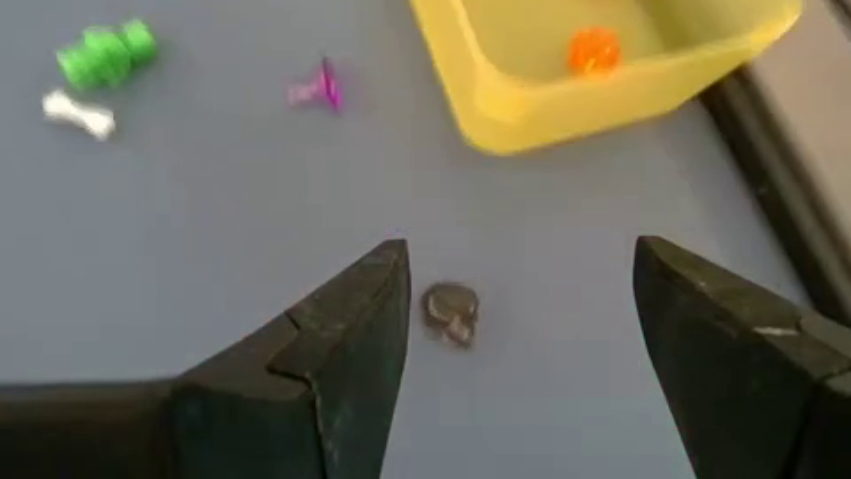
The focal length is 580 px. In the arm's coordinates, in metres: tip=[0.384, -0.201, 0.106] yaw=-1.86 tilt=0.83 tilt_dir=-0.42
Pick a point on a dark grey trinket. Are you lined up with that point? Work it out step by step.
Dark grey trinket: at (452, 309)
Spot straight below the gripper: (450, 362)
Error right in the picture ≈ 0.000 m
Error up in the picture ≈ 0.017 m
Picture right, in the arm's axes = (cos(yaw), sin(yaw)) = (cos(-1.86), sin(-1.86)) = (-0.285, -0.958)
Picture up, in the arm's axes = (-sin(yaw), cos(yaw)) = (0.958, -0.285)
Move = error right · picture right + error up · picture up = 0.000 · (-0.285, -0.958) + 0.017 · (0.958, -0.285) = (0.016, -0.005) m
Goal = tip + move = (0.384, -0.201) + (0.016, -0.005) = (0.400, -0.206) m
Distance to move = √(0.016² + (-0.005)²) = 0.017 m
Lined up (within 0.02 m)? 0.017 < 0.02, so yes
